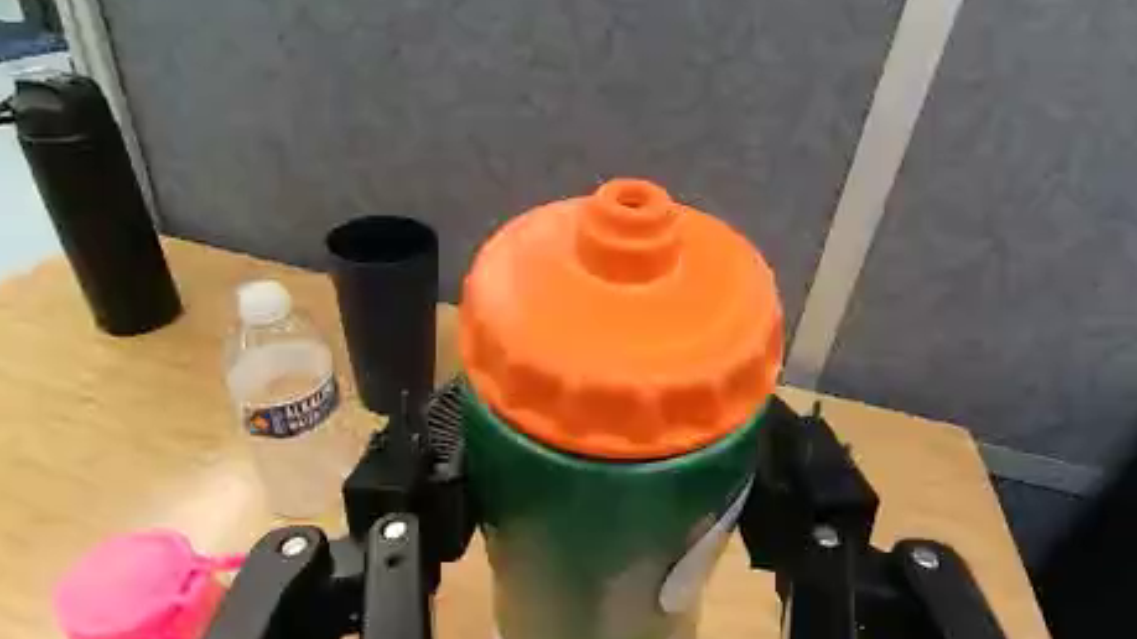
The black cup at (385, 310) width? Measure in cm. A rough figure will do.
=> 7
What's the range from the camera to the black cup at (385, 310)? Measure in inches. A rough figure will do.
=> 19
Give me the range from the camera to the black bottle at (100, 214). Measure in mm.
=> 532
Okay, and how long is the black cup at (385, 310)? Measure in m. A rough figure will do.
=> 0.18
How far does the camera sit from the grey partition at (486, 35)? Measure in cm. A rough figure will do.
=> 57
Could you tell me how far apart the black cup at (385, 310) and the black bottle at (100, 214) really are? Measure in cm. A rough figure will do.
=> 30
